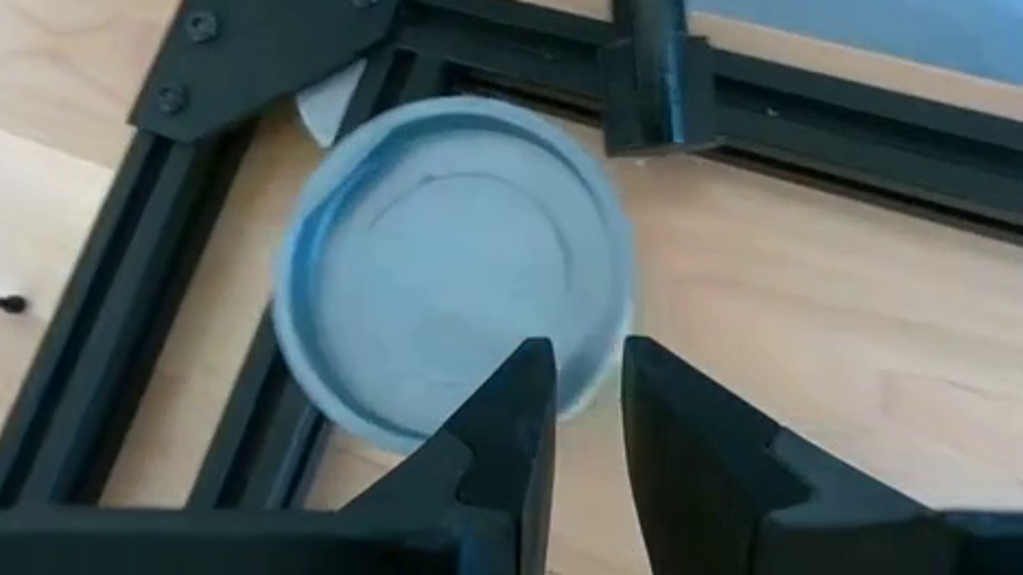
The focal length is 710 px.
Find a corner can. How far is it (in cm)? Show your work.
Position in the image: (444, 261)
Endpoints: (274, 308), (628, 228)
Size in the image = sqrt((628 - 274)^2 + (308 - 228)^2) = 363 px
Actual size ≈ 6.5 cm
Distance from the camera = focal length * actual size / size in the image = 710 * 6.5 / 363 = 12.7 cm
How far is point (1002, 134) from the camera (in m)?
0.150
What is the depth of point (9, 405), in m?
0.192
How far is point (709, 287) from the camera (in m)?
0.170
